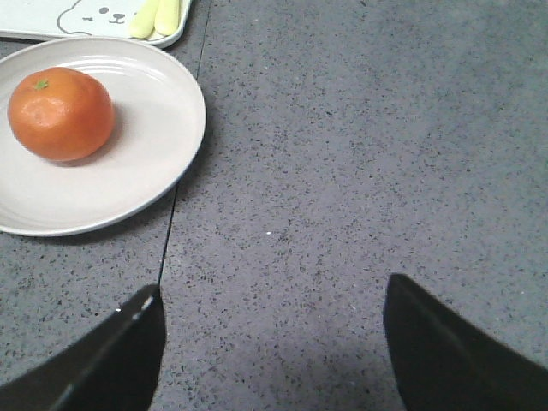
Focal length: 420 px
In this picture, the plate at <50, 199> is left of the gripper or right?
left
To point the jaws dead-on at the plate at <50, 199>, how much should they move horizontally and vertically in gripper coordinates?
left: 16.7 cm / down: 4.1 cm
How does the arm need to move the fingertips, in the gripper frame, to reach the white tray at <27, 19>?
left: 24.9 cm / up: 8.7 cm / forward: 36.0 cm
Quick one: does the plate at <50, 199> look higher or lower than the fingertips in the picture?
higher
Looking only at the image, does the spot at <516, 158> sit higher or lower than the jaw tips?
higher
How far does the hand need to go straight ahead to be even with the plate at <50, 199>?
approx. 19.4 cm
